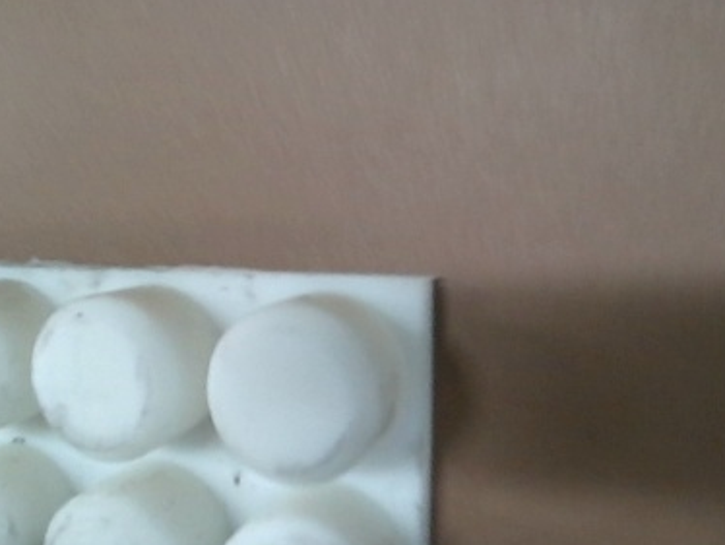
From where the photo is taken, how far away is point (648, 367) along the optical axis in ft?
0.403

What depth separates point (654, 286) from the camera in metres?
0.122

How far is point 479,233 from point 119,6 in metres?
0.087

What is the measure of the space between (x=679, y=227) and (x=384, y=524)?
0.227ft

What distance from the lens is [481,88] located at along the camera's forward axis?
0.128 metres

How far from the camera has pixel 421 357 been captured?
5.06 inches

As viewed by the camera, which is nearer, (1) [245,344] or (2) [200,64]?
(1) [245,344]

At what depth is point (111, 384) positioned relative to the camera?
123mm

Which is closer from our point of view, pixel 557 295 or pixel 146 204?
pixel 557 295

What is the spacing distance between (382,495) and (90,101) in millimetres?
100

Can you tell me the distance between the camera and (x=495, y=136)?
0.127 metres

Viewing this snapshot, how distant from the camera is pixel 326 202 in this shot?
140 millimetres

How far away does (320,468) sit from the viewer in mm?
115

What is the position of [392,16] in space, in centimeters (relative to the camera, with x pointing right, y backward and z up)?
(0.5, -13.3, 4.5)

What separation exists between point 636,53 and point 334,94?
5.2 centimetres

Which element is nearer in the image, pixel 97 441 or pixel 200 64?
pixel 97 441

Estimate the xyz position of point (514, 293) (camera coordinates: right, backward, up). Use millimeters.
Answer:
(26, -128, -4)

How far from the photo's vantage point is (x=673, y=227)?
0.393 feet

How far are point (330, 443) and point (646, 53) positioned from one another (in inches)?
3.08

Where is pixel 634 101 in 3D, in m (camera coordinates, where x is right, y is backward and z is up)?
(0.043, -0.120, 0.027)

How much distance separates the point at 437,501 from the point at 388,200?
5.6cm
